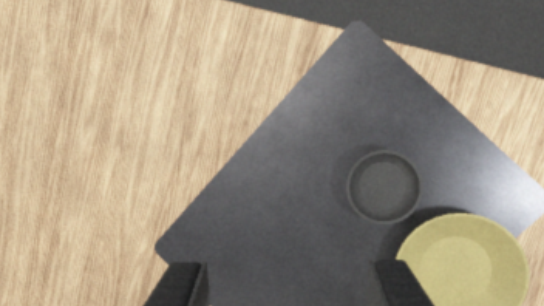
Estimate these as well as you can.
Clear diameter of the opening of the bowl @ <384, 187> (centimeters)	8 centimeters
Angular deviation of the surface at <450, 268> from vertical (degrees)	90°
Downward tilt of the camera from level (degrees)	78°
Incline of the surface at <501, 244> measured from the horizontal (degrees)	39°
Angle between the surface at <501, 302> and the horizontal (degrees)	40°
